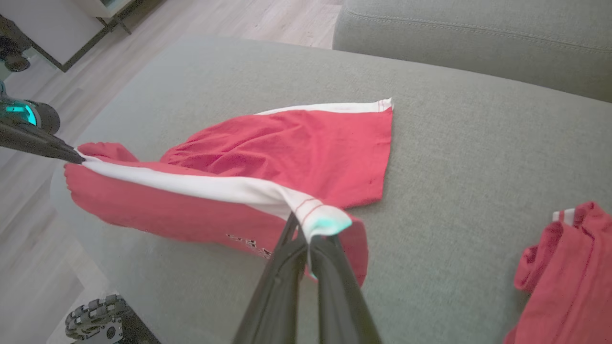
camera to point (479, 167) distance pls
23.8 centimetres
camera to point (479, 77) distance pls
30.9 centimetres
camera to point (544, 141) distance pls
23.7 centimetres
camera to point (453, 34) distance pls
40.7 centimetres
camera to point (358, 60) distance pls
37.3 centimetres
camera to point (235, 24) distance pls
126.0 centimetres
